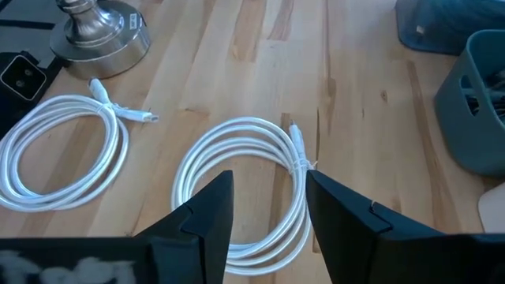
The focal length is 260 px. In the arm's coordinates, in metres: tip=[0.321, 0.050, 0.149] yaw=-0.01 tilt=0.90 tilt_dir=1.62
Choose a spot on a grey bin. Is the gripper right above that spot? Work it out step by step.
Grey bin: pixel (472, 131)
Where the gripper would land: (275, 243)
Gap right in the image ≈ 0.195 m
Gap up in the image ≈ 0.094 m
Image right, in the arm's axes = (cos(yaw), sin(yaw)) = (cos(-0.01), sin(-0.01)) = (1.000, -0.010)
Image up, in the arm's axes = (-sin(yaw), cos(yaw)) = (0.010, 1.000)
Move = gap right × image right + gap up × image up = 0.195 × (1.000, -0.010) + 0.094 × (0.010, 1.000) = (0.196, 0.092) m
Target = tip + move = (0.321, 0.050) + (0.196, 0.092) = (0.517, 0.142) m
Length of the move = √(0.196² + 0.092²) = 0.217 m
Lined up (within 0.02 m)? 0.217 ≥ 0.02, so no
